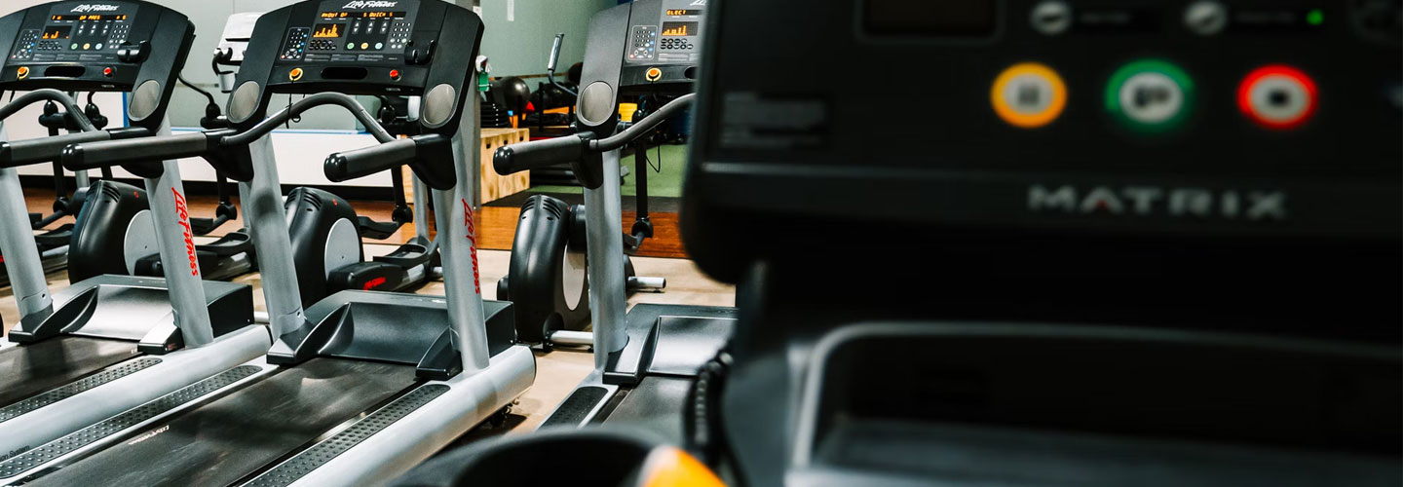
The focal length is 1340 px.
How far does the silver metal tube at (462, 247) sit from the black handlebar grip at (133, 150), in feet?

3.2

How far does the treadmill handlebar at (579, 143) sit from the life fitness logo at (472, 243), in feet?

2.0

How far does the spot at pixel (833, 36) sit from the spot at pixel (1287, 299), in feet?

2.1

How far does the spot at pixel (857, 346) sit from the spot at pixel (934, 332), in feet?

0.3

depth of the black handlebar grip at (133, 150)
In feet, please.

12.7

